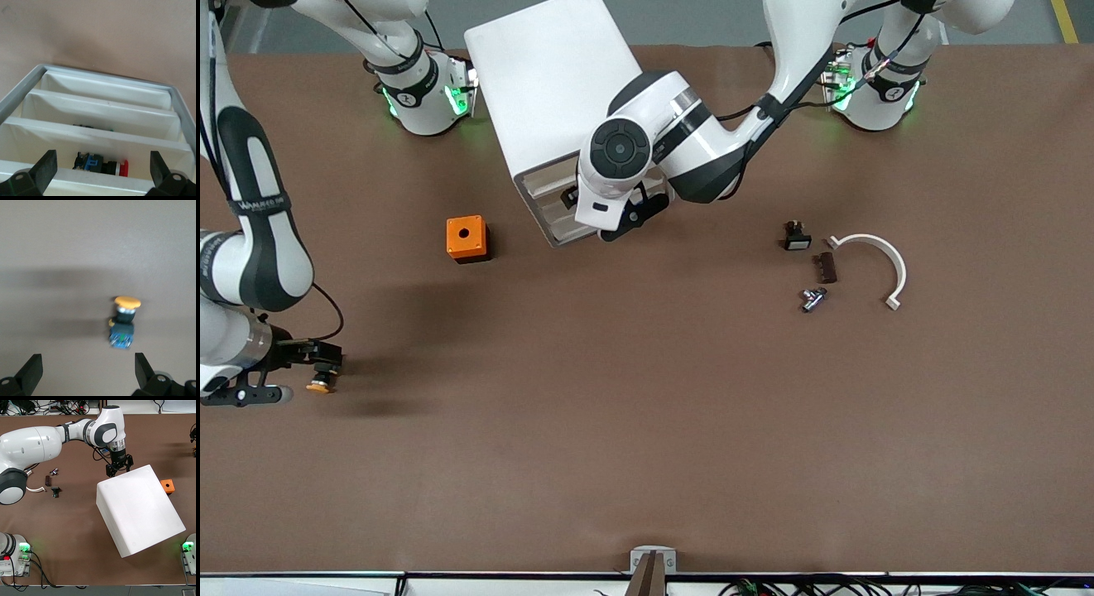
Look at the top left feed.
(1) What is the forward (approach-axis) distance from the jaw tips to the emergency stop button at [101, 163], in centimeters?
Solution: about 6.0 cm
